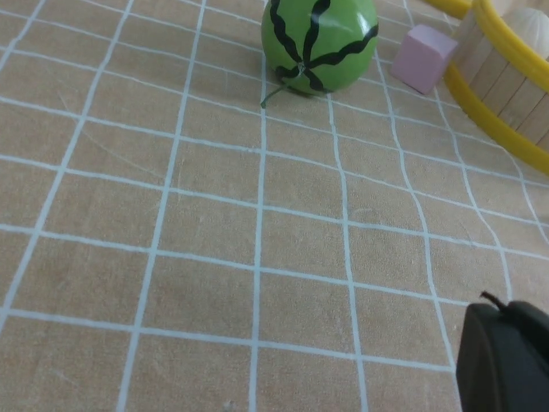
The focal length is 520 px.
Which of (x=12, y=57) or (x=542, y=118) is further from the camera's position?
(x=542, y=118)

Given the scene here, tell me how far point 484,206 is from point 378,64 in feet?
0.51

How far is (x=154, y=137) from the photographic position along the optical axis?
28.8 cm

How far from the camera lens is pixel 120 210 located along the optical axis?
0.25m

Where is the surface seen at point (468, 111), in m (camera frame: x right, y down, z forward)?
(0.157, -0.076, 0.414)

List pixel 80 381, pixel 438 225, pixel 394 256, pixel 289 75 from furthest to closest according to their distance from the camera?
1. pixel 289 75
2. pixel 438 225
3. pixel 394 256
4. pixel 80 381

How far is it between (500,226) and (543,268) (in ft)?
0.12

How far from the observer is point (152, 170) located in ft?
0.89

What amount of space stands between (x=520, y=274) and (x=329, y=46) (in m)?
0.18

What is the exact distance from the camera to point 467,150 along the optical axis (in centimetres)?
37.9

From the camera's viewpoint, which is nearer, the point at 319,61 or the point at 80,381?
the point at 80,381

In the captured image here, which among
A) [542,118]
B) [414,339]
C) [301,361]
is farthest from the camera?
[542,118]

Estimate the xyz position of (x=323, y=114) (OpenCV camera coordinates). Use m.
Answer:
(0.034, -0.063, 0.354)

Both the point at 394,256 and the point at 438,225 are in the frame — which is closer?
the point at 394,256

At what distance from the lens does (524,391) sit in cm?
8.3

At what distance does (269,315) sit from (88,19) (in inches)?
9.31

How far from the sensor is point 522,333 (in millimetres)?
98

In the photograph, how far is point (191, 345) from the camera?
21.4cm

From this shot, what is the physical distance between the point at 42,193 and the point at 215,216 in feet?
0.26

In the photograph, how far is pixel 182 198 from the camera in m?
0.27

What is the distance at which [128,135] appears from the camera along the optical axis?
11.16 inches

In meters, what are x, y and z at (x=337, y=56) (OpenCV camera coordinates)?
(0.039, -0.092, 0.319)

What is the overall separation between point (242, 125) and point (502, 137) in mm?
212
